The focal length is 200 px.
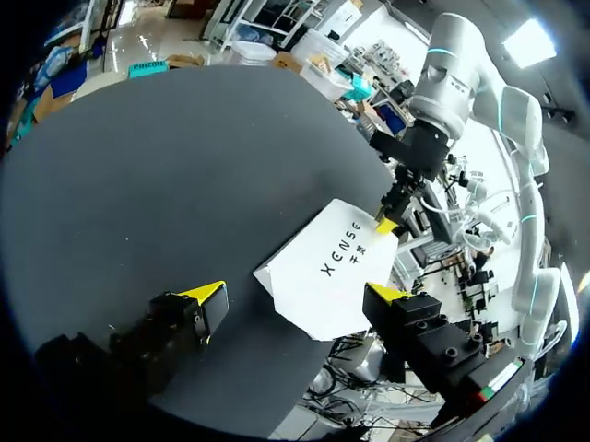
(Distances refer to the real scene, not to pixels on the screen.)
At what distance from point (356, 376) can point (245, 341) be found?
41.21 inches

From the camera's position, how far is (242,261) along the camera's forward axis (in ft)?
0.808

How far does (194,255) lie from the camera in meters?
0.212

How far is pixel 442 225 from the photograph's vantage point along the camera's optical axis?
3.715ft

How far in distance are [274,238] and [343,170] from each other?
0.294 metres

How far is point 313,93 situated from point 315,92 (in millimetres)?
29

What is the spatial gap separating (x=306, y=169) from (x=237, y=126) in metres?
0.170

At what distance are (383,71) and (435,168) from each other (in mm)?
4961

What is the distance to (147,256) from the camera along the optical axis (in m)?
0.176

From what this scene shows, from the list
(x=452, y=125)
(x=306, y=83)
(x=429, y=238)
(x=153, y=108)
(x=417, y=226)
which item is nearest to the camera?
(x=452, y=125)

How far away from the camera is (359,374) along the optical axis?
775 millimetres

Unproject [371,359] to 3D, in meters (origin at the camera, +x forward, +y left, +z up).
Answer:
(0.820, -0.426, -0.810)

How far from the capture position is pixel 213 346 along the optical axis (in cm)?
17.5

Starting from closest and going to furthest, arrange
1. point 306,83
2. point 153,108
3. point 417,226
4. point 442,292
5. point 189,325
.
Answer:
point 189,325
point 153,108
point 306,83
point 417,226
point 442,292

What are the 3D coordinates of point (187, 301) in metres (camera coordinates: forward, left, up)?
(0.068, 0.046, -0.036)

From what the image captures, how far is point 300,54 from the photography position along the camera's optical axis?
1.423 m

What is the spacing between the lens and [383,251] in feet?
0.931

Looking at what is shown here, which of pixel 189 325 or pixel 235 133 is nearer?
pixel 189 325

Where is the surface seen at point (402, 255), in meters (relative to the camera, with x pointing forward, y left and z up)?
(1.616, -0.995, -0.367)

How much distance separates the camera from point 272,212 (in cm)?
30.8

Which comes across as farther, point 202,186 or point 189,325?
point 202,186

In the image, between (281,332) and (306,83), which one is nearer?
(281,332)

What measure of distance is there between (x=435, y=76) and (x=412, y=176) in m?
0.170
